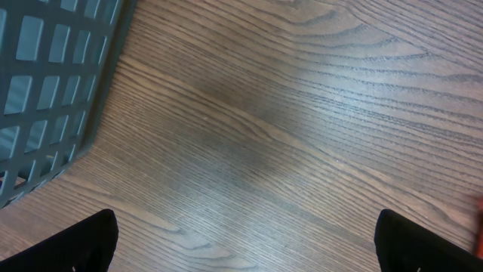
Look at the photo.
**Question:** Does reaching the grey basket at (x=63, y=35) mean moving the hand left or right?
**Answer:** Left.

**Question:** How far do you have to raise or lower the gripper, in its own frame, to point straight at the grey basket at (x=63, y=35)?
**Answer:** Up by 62 mm.

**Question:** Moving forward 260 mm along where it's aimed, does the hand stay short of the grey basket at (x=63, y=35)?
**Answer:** No.

